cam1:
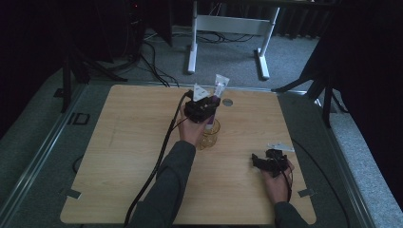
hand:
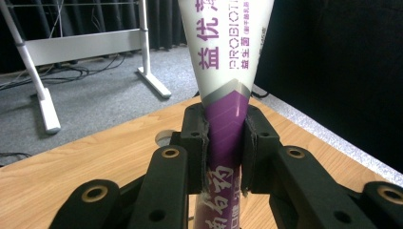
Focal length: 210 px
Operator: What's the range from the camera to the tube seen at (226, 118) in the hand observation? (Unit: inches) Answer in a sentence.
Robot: The distance between the lens and the tube seen at (226, 118) in the hand observation is 3 in.
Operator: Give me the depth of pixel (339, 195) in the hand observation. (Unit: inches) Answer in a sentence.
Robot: The camera is separated from pixel (339, 195) in the hand observation by 2 in.
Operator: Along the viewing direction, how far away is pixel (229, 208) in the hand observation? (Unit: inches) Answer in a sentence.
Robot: From the look of it, pixel (229, 208) in the hand observation is 4 in from the camera.
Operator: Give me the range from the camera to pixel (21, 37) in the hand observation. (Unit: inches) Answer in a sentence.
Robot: The picture puts pixel (21, 37) in the hand observation at a depth of 45 in.
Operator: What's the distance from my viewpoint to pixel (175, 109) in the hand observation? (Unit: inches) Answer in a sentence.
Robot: The distance between the lens and pixel (175, 109) in the hand observation is 18 in.
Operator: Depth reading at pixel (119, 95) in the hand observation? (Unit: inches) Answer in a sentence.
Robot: The depth at pixel (119, 95) in the hand observation is 59 in.
